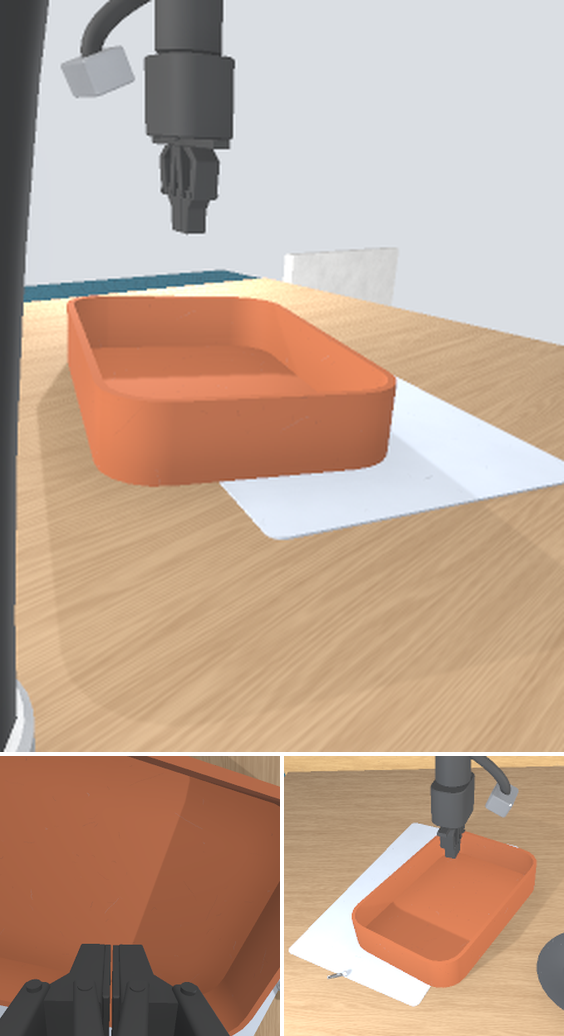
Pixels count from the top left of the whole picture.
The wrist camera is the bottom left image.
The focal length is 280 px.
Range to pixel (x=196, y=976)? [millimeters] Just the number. 290
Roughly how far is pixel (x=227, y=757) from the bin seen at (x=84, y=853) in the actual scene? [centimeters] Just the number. 12.7
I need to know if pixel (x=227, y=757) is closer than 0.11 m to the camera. no
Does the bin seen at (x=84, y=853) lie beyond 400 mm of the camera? no
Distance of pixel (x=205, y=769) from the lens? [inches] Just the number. 6.5
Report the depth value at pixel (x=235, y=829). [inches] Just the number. 9.2
